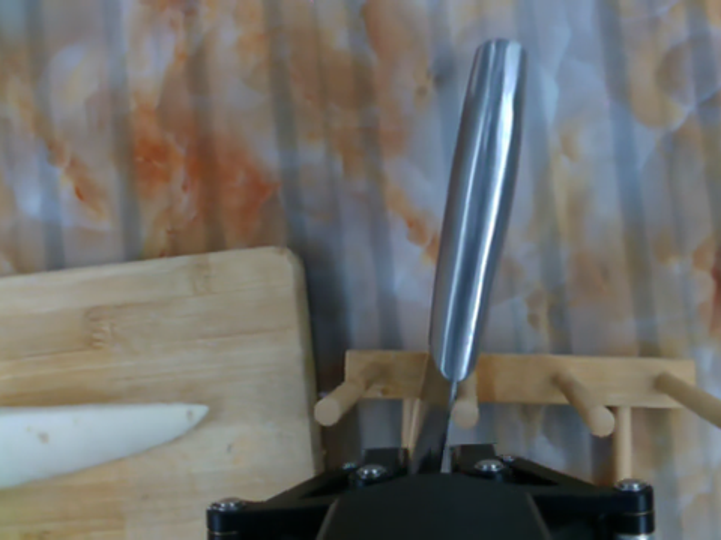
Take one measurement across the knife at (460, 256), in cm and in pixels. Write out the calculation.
Actual span ≈ 2.0 cm
Edge pixels: (439, 253), (497, 262)
Apparent span = √((497 - 439)² + (262 - 253)²) = 59 px
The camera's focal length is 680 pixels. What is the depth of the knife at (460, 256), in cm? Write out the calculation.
Depth = focal length · actual span / apparent span = 680 · 2.0 / 59 = 23.1 cm
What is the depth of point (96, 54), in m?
0.336
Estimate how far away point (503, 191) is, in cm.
22.8
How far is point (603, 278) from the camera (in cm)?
31.8
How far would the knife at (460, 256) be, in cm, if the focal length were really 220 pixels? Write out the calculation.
Depth = focal length · actual span / apparent span = 220 · 2.0 / 59 = 7.5 cm
